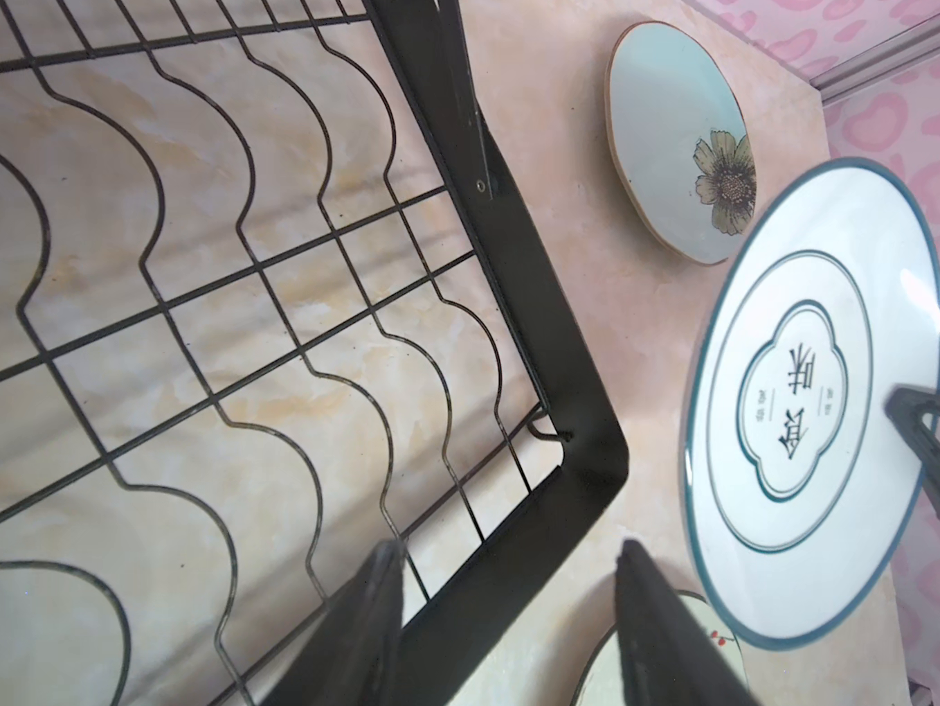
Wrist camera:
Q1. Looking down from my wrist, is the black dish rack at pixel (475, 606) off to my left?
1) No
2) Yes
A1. 2

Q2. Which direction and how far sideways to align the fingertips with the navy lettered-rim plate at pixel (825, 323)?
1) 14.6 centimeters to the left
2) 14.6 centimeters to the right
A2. 2

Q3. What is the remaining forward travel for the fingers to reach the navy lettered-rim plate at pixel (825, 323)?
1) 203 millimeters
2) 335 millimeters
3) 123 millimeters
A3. 3

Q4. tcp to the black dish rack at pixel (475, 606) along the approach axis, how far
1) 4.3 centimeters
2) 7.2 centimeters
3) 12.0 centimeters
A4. 2

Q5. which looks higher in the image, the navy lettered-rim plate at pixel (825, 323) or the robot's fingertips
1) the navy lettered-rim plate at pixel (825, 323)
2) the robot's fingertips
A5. 1

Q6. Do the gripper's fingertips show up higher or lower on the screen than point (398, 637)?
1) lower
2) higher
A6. 2

